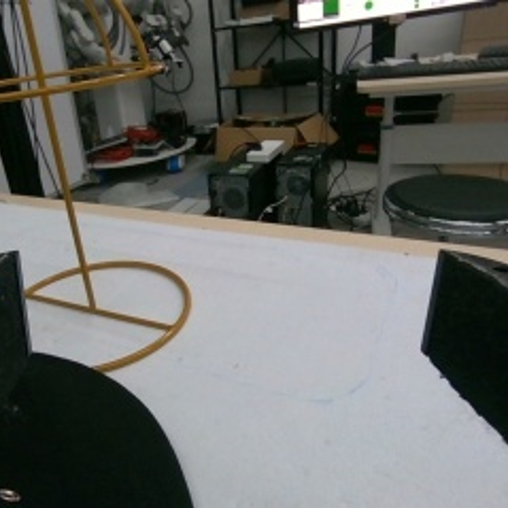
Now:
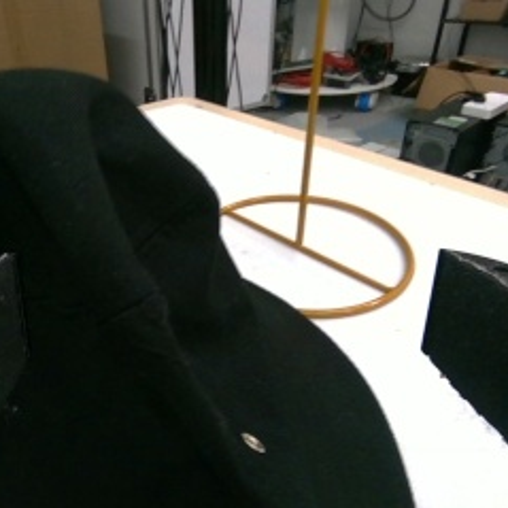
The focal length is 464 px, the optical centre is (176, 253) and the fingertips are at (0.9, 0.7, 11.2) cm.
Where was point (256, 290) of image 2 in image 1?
[49, 360]
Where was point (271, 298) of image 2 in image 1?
[64, 364]
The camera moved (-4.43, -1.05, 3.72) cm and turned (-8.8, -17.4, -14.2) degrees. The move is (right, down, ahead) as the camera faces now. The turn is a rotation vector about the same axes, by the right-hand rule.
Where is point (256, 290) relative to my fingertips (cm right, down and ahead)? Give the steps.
In image 1: (49, 360)
Lens distortion: small
Corrected for the turn = (49, 360) rotated by (8.8, 17.4, 14.2) degrees = (181, 269)
Shift in x = 181 − 256 = -75 px
Pixels from centre = 181 − 176 = 5 px
Depth = (focal length × move right − pixels from centre × move ahead) ÷ shift = (464 × (-4.43) − 5 × 3.72) ÷ (-75) = (-2055.52 − 18.6) ÷ (-75) = -2074.12 ÷ (-75) = 27.7 cm
Right of the camera = (x − centre x) × depth ÷ focal length = (256 − 176) × 27.7 ÷ 464 = 4.8 cm
Down from the camera = (y − centre y) × depth ÷ focal length = (290 − 253) × 27.7 ÷ 464 = 2.2 cm
Offset = (right, down, depth) − fingertips = (4.8, 2.2, 27.7) − (0.9, 0.7, 11.2) = (3.9, 1.5, 16.5) cm
Between the fingers? no
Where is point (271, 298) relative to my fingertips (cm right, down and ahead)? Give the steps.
In image 1: (64, 364)
Lens distortion: small
Corrected for the turn = (64, 364) rotated by (8.8, 17.4, 14.2) degrees = (193, 277)
Shift in x = 193 − 271 = -78 px
Pixels from centre = 193 − 176 = 17 px
Depth = (focal length × move right − pixels from centre × move ahead) ÷ shift = (464 × (-4.43) − 17 × 3.72) ÷ (-78) = (-2055.52 − 63.24) ÷ (-78) = -2118.76 ÷ (-78) = 27.2 cm
Right of the camera = (x − centre x) × depth ÷ focal length = (271 − 176) × 27.2 ÷ 464 = 5.6 cm
Down from the camera = (y − centre y) × depth ÷ focal length = (298 − 253) × 27.2 ÷ 464 = 2.6 cm
Offset = (right, down, depth) − fingertips = (5.6, 2.6, 27.2) − (0.9, 0.7, 11.2) = (4.7, 1.9, 16.0) cm
Between the fingers? no
